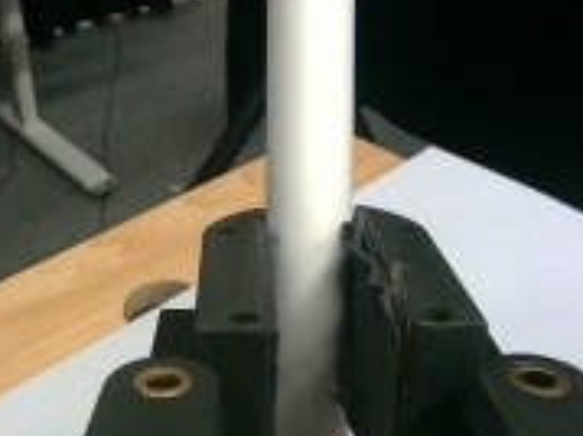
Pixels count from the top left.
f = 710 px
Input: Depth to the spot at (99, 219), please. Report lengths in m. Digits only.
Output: 1.50
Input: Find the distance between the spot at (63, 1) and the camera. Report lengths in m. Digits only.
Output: 2.21
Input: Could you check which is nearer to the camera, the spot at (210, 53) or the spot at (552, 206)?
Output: spot at (552, 206)
